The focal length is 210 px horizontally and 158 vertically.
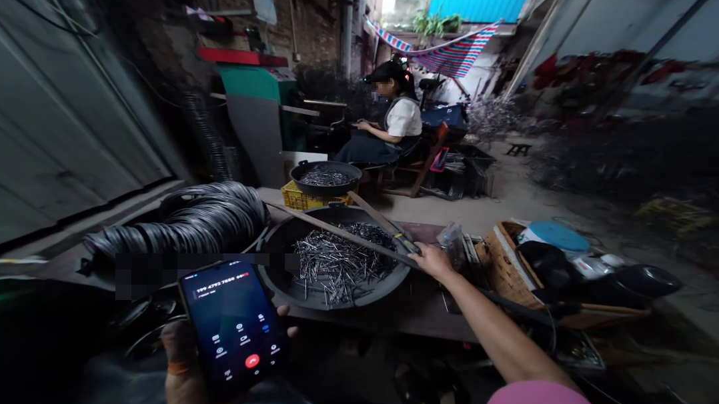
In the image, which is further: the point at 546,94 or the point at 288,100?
the point at 546,94

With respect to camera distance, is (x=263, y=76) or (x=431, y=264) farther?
(x=263, y=76)

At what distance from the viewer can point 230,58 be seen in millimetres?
1086

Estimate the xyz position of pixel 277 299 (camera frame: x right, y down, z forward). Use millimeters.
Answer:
(-176, 279, 468)

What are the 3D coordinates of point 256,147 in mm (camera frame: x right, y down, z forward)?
(-716, -508, 1480)

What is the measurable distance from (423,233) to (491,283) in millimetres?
259

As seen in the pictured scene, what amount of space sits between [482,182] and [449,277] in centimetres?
173.6

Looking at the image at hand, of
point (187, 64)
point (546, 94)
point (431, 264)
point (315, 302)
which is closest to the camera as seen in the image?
point (431, 264)

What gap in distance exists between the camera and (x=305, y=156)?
157.3cm

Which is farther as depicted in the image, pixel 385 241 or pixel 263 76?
pixel 263 76

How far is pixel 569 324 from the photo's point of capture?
486mm

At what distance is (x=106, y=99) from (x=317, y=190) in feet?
3.742

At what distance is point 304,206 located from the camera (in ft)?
4.661

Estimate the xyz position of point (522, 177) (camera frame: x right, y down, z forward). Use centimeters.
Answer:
(177.2, -36.0, 225.0)

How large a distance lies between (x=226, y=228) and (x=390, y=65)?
1368mm

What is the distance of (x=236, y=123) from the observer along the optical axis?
1398mm

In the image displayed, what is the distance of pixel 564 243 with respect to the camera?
1.675 ft

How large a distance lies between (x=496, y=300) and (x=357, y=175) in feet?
3.446

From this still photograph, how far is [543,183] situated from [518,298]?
2244mm

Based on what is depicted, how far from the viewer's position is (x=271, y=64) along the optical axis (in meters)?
1.170

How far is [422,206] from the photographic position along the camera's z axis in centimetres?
169.3

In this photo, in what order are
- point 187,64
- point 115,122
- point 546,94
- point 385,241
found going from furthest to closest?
point 546,94 → point 187,64 → point 115,122 → point 385,241

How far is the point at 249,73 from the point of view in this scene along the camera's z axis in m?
1.171
